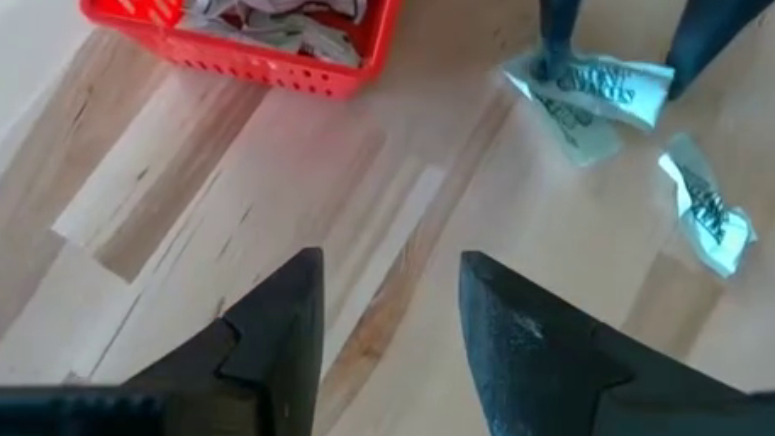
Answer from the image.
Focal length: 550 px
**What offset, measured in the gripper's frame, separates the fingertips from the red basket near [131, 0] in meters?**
0.097 to the left, 0.050 up and 0.133 forward

